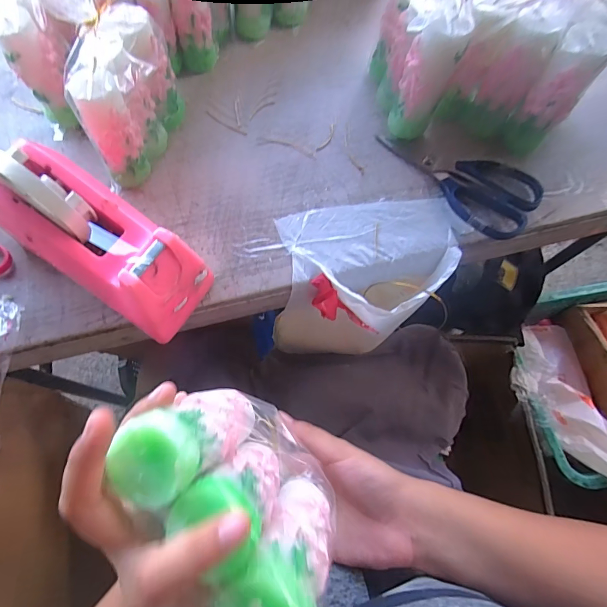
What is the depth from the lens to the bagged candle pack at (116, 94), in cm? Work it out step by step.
Edge pixels: (83, 26), (157, 160)
True size parallel to the image plane ≈ 14.2 cm
Size in pixels = √((157 - 83)² + (160 - 26)²) = 153 px
Focal length ≈ 390 px
Distance from the camera = focal length × true size / size in pixels = 390 × 14.2 / 153 = 36.2 cm
